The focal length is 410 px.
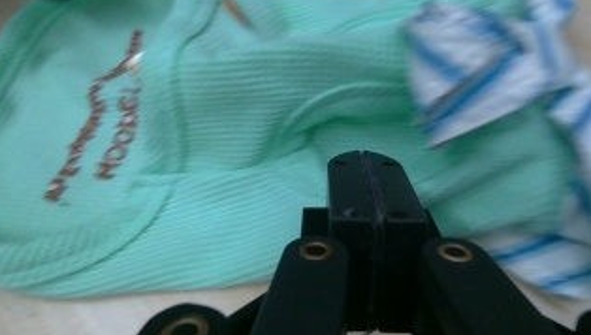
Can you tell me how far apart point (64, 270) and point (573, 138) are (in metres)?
0.184

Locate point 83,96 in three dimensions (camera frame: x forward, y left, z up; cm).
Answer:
(19.6, 9.9, 3.3)

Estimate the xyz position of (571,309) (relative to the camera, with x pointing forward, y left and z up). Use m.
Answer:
(0.119, -0.083, -0.043)

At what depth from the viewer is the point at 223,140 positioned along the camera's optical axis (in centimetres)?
15.2

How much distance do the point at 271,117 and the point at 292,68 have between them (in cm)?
2.1

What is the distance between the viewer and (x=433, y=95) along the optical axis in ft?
0.342

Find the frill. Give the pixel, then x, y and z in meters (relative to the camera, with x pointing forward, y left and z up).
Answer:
[522,98], at (0.106, -0.061, 0.019)

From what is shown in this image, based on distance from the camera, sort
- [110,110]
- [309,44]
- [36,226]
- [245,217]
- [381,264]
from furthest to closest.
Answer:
[110,110] → [36,226] → [245,217] → [309,44] → [381,264]

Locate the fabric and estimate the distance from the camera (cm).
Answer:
(232, 117), 14.7 cm

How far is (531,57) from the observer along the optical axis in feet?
0.381

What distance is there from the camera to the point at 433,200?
121 mm

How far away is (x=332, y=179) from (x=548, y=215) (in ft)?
0.278

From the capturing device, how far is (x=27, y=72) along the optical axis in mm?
211

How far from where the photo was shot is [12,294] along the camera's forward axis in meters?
0.154

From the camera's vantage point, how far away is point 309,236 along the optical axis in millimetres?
74

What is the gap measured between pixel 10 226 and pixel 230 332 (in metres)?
0.150

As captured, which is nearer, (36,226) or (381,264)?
(381,264)

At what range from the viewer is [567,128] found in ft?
0.428

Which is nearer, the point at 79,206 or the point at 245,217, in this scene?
the point at 245,217
